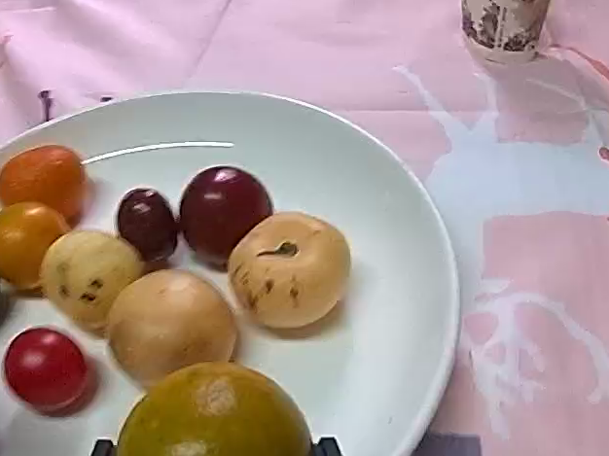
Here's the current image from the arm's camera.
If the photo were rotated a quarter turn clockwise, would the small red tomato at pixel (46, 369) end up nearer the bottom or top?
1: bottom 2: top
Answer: 2
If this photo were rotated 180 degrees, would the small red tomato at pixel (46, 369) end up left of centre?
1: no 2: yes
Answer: 1
